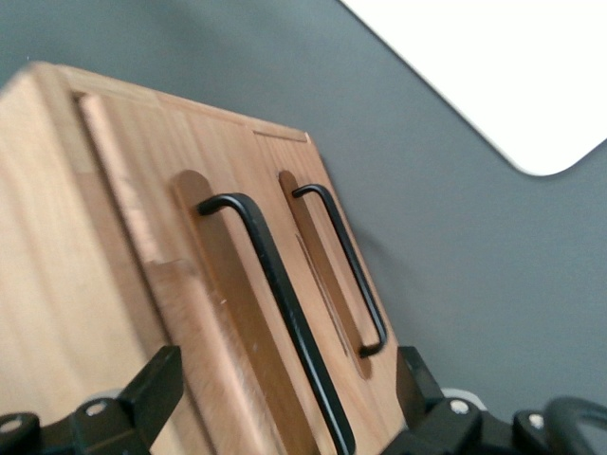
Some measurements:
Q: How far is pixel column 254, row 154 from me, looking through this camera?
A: Roughly 0.295 metres.
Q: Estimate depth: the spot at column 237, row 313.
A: Looks like 0.193 metres.
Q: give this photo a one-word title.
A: cabinet
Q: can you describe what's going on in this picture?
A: a light wooden cabinet with two black bar handles is seen at a tilted angle against a plain grey-blue background. a bright white surface with a rounded corner fills the top right, and black gripper parts poke in along the bottom edge.
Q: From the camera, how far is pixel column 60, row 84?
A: Close to 0.162 metres.
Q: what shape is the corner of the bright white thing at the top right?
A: smoothly rounded
